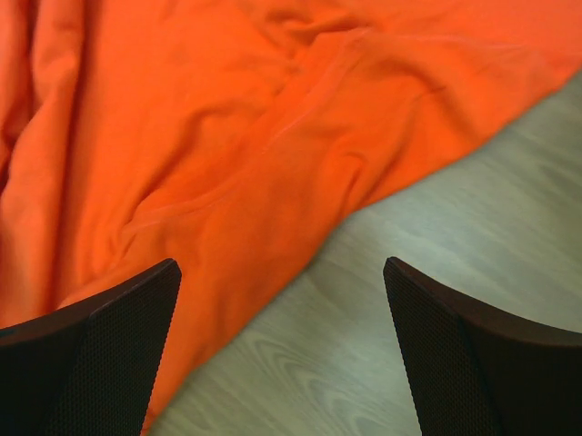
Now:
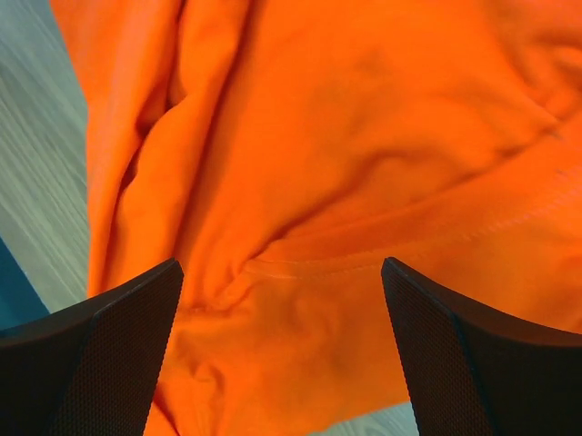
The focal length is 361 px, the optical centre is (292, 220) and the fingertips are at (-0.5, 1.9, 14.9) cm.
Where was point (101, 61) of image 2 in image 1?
out of view
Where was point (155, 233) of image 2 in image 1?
[35, 225]
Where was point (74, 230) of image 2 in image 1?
out of view
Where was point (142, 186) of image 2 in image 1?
[16, 188]
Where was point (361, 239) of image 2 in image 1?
[205, 181]
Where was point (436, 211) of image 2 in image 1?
[247, 141]
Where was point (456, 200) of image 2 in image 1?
[257, 130]
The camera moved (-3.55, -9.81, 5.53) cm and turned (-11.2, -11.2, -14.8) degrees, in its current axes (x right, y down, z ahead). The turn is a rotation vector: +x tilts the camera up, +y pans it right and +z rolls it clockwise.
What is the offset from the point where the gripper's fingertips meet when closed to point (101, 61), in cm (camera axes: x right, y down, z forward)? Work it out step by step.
Same point in image 1: out of view, so can't triangulate
Estimated depth: about 22.3 cm
Right of the camera: about -12.0 cm
Down from the camera: about -10.0 cm
From the fingertips = (right, down, depth) - fingertips = (-12.0, -10.0, 22.3) - (-0.5, 1.9, 14.9) = (-11.5, -11.9, 7.4) cm
Would closing now pinch that exact spot? no
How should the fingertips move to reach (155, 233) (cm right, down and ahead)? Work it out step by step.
Same point in image 1: (35, 225)
Lens distortion: small
Without the rotation = (35, 225) rotated by (11.2, 11.2, 14.8) degrees = (138, 105)
Shift in y = 105 - 233 = -128 px
Pixels from centre = 105 - 220 = -115 px
Depth = (focal length * move down - pixels from centre * move ahead) / shift = (361 * (-9.81) - (-115) * 5.53) / (-128) = (-3541.41 - (-635.95)) / (-128) = -2905.46 / (-128) = 22.7 cm
Right of the camera = (x - centre x) * depth / focal length = (155 - 292) * 22.7 / 361 = -8.6 cm
Down from the camera = (y - centre y) * depth / focal length = (233 - 220) * 22.7 / 361 = 0.8 cm
From the fingertips = (right, down, depth) - fingertips = (-8.6, 0.8, 22.7) - (-0.5, 1.9, 14.9) = (-8.1, -1.1, 7.8) cm
Would closing now pinch that exact spot? no
